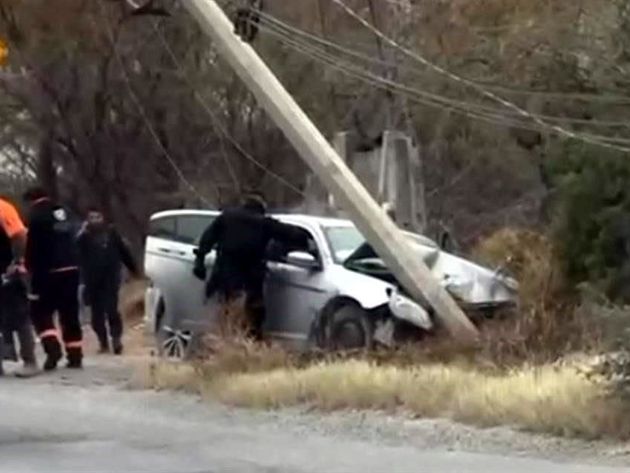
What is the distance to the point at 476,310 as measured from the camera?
765 inches

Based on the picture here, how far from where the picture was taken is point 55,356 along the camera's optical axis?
1921cm

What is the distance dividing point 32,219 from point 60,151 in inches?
697

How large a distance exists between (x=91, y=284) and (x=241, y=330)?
13.6ft

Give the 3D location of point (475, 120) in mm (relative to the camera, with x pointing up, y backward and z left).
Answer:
(1859, -32102, -2578)

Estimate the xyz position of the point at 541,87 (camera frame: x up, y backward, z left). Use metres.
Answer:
(1.98, -26.51, -3.01)

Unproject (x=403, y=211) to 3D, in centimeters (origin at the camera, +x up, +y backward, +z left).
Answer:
(34, -2683, -119)

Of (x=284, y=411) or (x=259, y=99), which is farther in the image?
(x=259, y=99)

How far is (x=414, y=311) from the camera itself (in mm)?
18675

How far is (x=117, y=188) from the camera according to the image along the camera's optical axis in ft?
118

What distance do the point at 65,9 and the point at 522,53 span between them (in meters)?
8.77

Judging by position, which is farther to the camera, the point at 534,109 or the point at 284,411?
the point at 534,109

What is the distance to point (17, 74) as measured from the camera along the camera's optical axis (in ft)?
116

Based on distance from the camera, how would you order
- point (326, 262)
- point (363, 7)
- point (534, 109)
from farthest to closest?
point (363, 7) > point (534, 109) > point (326, 262)

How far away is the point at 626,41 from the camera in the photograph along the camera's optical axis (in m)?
23.9

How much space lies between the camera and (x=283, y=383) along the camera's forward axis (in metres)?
16.2

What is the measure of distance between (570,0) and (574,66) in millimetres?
1895

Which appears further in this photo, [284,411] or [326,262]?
[326,262]

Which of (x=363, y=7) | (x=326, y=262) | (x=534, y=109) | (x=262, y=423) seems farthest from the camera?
(x=363, y=7)

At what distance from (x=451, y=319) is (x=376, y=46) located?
11.9 meters

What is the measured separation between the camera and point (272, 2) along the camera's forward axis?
31701 mm

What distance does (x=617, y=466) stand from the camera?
12.6 meters

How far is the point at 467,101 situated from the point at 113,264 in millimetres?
8392
